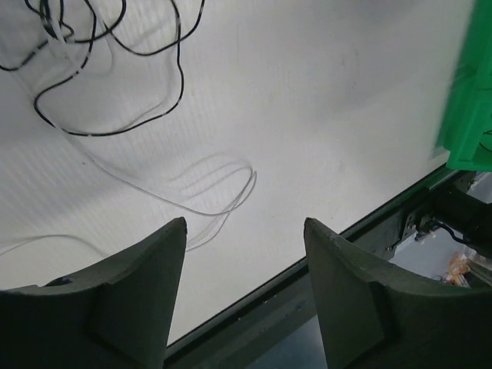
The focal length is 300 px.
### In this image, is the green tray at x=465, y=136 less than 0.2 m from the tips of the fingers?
no

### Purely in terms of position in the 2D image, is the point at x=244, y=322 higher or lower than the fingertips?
lower

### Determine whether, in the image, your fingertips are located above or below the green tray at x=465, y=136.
below

